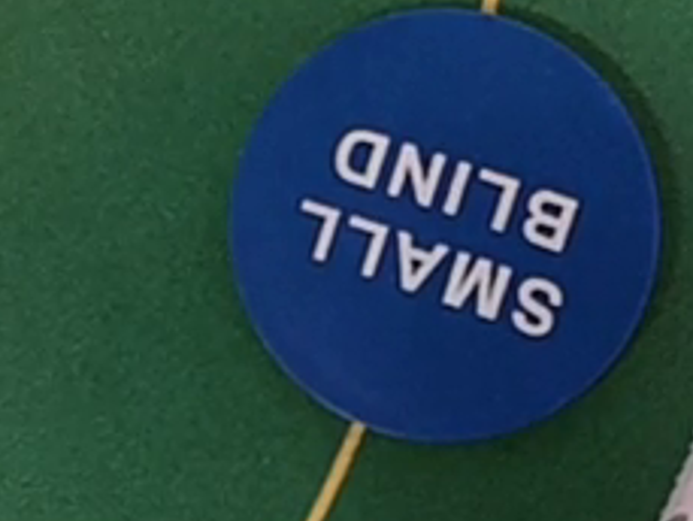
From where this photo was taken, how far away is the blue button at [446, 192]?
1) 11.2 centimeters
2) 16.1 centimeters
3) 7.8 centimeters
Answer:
1
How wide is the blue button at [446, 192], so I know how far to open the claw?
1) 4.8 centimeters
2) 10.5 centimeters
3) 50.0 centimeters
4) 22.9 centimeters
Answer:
1
